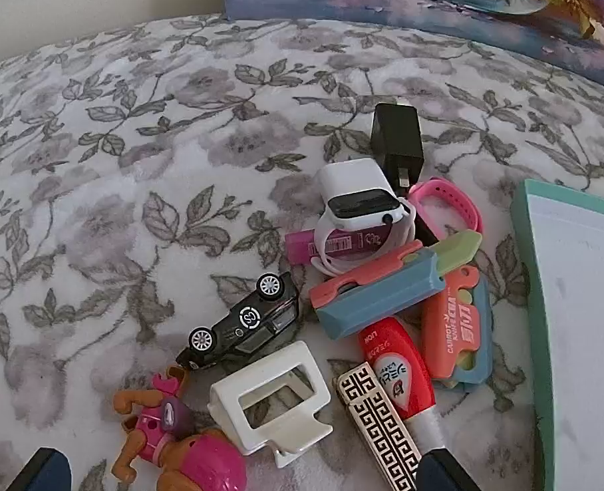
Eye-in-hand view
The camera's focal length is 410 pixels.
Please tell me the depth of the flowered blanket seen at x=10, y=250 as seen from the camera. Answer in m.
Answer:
approximately 0.272 meters
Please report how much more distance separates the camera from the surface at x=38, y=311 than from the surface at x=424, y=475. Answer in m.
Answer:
approximately 0.137 meters
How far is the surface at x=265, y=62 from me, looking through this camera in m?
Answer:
approximately 0.399 meters
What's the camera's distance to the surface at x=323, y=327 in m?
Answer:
approximately 0.206 meters
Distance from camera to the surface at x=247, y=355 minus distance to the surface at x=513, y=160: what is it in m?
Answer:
approximately -0.110 meters
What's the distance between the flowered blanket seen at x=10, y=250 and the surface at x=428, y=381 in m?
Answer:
approximately 0.318 meters
